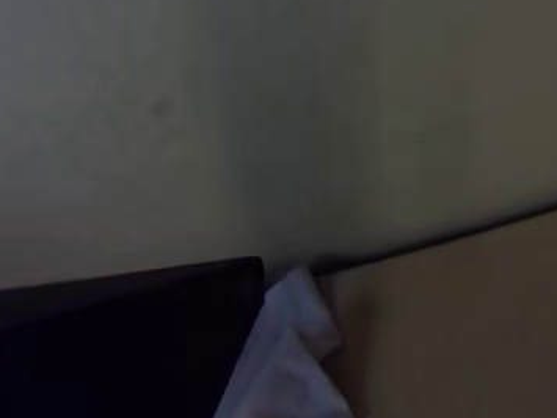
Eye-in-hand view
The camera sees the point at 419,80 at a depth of 30 centimetres.
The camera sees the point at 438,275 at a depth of 38 centimetres.
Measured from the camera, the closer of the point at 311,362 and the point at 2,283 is the point at 311,362.
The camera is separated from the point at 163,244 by 44 centimetres.
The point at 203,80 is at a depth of 31 centimetres.
